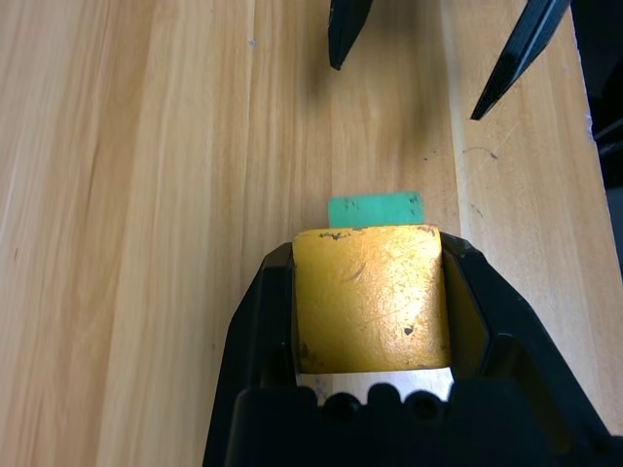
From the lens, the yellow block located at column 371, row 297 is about 11.0 cm away.
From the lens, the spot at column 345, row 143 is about 26.0 cm away.
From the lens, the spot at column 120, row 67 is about 28.6 cm away.
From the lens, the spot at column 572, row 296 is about 22.5 cm away.
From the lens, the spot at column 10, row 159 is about 27.2 cm away.
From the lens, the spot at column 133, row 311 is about 24.0 cm away.
